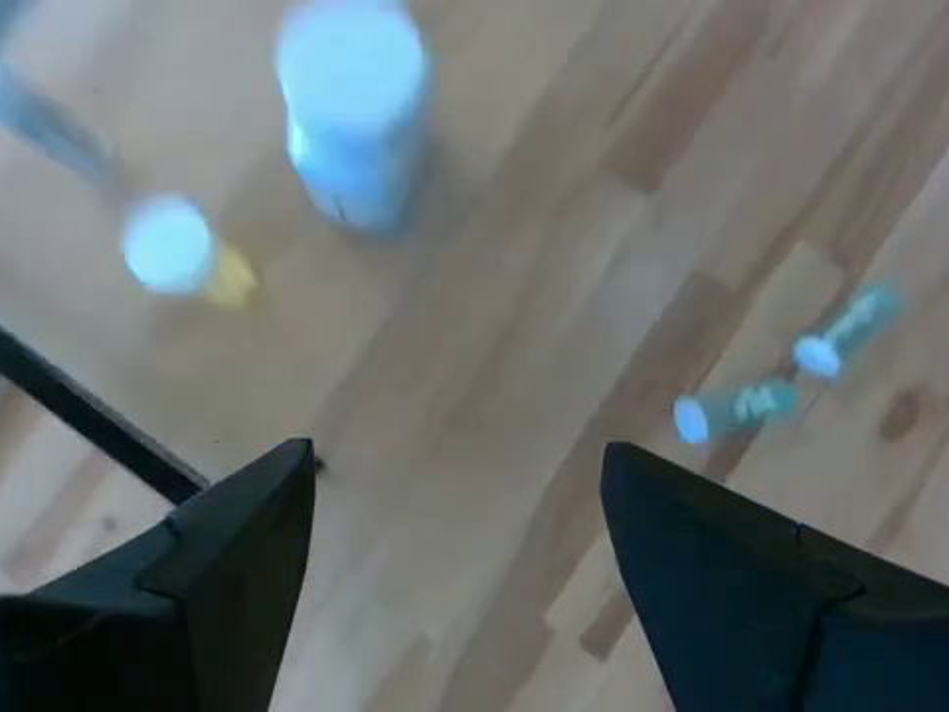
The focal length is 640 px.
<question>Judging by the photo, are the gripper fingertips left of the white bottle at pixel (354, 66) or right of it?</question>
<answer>right</answer>
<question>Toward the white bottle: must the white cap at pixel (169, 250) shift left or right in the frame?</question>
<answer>right</answer>
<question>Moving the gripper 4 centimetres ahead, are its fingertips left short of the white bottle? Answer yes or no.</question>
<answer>yes</answer>
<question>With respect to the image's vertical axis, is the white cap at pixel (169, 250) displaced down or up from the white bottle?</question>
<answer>down</answer>
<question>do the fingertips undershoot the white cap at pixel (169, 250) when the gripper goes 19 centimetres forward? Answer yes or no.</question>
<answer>no</answer>
